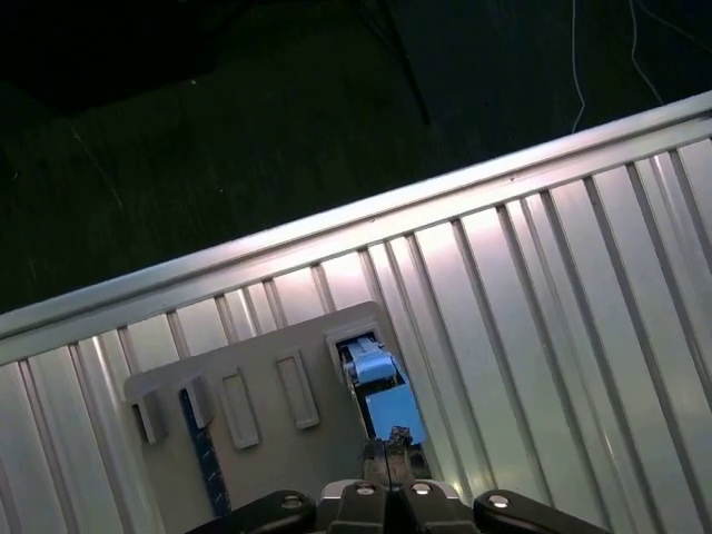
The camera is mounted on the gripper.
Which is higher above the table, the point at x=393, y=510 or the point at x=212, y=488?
The point at x=393, y=510 is higher.
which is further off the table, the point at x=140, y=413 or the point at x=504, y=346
It's the point at x=140, y=413.
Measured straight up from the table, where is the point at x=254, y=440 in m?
Its height is 0.018 meters.
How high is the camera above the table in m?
It's 0.352 meters up.
